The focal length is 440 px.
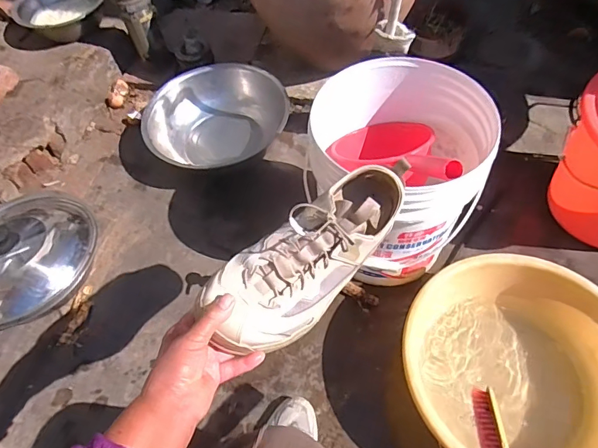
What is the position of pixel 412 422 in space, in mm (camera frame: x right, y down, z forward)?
(225, 396, 881)

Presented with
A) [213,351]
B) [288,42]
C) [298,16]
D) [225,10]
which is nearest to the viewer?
[213,351]

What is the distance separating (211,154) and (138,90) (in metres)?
0.39

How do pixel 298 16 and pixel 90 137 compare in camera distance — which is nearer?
pixel 298 16

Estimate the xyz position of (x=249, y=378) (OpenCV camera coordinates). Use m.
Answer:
(-0.100, 0.316, 0.903)

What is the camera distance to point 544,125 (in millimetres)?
1268

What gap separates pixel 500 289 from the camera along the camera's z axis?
92.1 centimetres

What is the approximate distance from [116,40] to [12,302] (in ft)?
3.23

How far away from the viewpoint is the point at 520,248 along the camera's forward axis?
109.4cm

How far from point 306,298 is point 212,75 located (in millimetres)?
1015

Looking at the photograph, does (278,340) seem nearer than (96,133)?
Yes

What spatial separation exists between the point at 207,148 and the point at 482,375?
0.94 metres

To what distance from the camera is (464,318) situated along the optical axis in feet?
3.10

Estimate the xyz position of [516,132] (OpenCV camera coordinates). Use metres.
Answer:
(0.616, -0.259, 1.251)

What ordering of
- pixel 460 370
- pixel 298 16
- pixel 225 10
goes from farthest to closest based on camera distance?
pixel 225 10, pixel 298 16, pixel 460 370

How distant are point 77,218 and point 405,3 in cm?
98.9

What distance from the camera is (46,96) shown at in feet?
4.29

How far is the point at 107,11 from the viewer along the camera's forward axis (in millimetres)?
1442

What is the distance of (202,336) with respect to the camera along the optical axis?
0.42 meters

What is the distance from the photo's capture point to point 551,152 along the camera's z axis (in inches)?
48.94

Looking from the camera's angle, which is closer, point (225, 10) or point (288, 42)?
point (288, 42)

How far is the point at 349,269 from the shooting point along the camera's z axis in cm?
49.1

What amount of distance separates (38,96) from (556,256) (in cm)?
147.6
